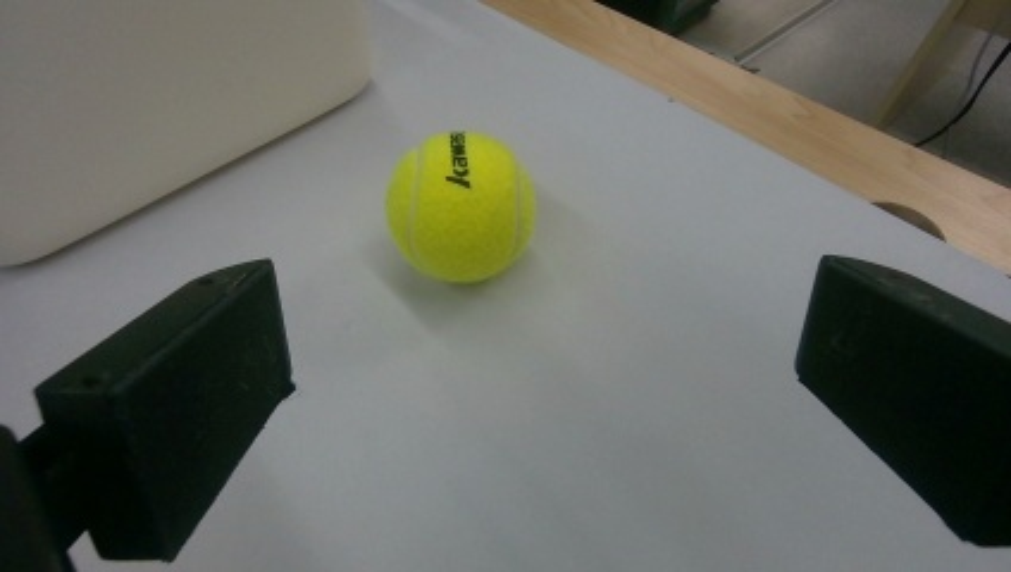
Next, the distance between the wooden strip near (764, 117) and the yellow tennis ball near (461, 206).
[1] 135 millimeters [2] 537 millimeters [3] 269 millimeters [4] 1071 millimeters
3

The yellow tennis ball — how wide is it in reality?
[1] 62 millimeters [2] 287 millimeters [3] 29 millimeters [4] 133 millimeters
1

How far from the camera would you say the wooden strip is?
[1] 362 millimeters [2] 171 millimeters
1

